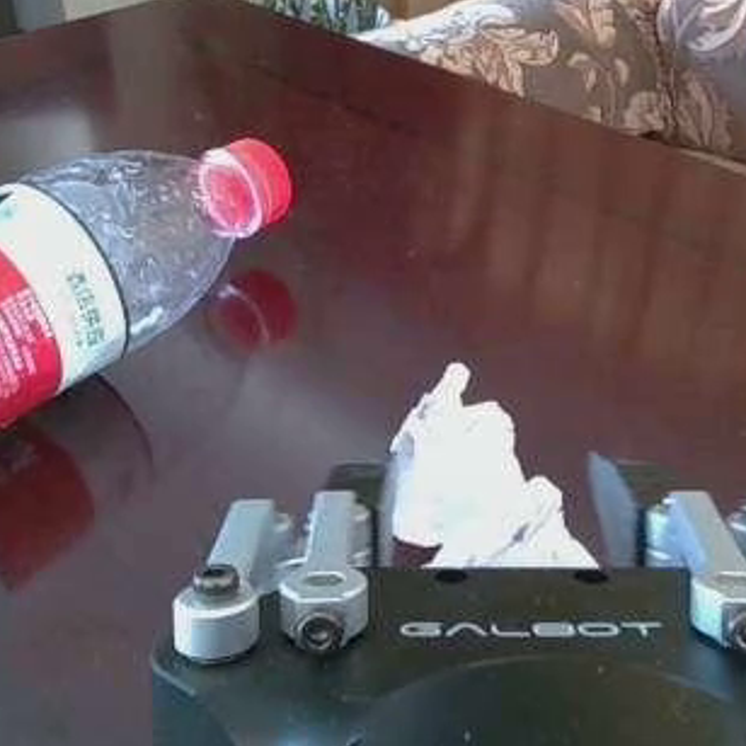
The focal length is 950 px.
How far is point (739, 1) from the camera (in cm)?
130.2
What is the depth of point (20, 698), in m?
0.213
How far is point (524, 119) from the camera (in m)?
0.483
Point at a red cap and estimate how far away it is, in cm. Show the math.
Position in the image: (245, 178)
Edges: (226, 146), (262, 225)
Size in the image = √((262 - 226)² + (225 - 146)²) = 87 px
True size ≈ 3.1 cm
Depth = focal length · true size / size in the image = 950 · 3.1 / 87 = 33.9 cm
